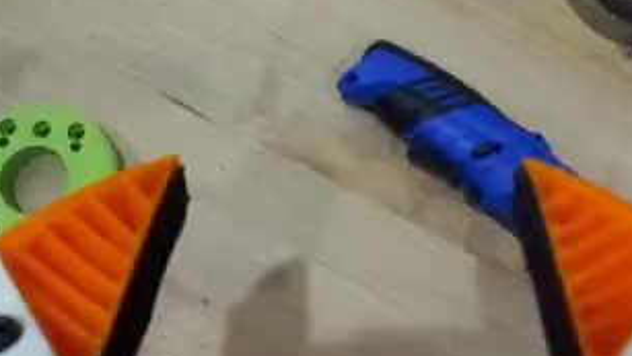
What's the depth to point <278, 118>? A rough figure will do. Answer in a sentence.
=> The scene depth at point <278, 118> is 18 inches.
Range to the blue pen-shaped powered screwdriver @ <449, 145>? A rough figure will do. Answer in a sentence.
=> The distance between the camera and the blue pen-shaped powered screwdriver @ <449, 145> comes out to 16 inches.
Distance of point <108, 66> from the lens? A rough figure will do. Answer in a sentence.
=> Seen from the camera, point <108, 66> lies at a depth of 18 inches.
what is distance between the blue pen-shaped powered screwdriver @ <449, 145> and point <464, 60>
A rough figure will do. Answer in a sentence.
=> Measured point to point, the blue pen-shaped powered screwdriver @ <449, 145> and point <464, 60> are 3 inches apart.
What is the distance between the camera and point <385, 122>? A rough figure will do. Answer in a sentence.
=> Measured from the camera, point <385, 122> is 17 inches away.
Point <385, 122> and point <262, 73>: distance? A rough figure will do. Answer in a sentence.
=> The 3D distance between point <385, 122> and point <262, 73> comes to 3 inches.
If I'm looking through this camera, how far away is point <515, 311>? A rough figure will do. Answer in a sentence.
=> The distance between the camera and point <515, 311> comes out to 17 inches.
